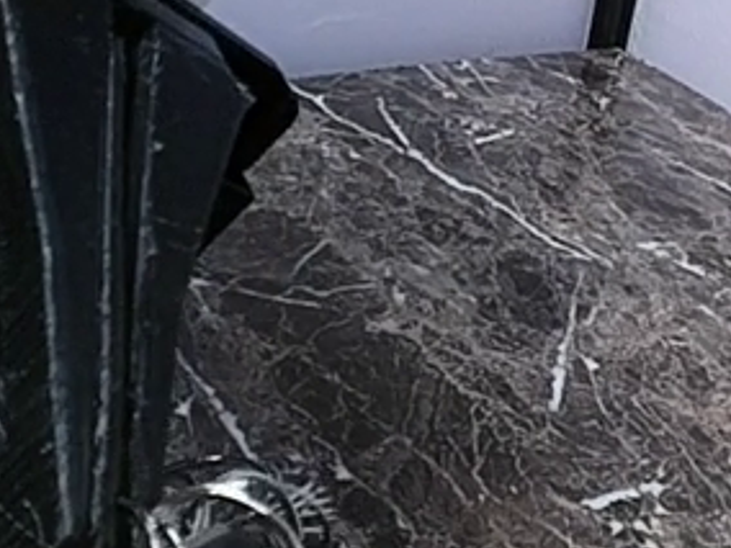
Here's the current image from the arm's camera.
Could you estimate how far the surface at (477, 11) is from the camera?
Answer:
Around 773 millimeters
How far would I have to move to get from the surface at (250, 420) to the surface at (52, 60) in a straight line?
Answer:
Around 265 millimeters
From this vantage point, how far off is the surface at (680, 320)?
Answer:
Around 441 millimeters
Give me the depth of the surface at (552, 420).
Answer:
Around 371 millimeters
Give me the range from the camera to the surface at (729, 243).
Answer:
Around 514 millimeters
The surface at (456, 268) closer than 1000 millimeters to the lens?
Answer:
Yep
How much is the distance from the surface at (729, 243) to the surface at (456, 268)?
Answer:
Around 186 millimeters
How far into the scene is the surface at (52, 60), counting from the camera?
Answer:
Around 101 millimeters
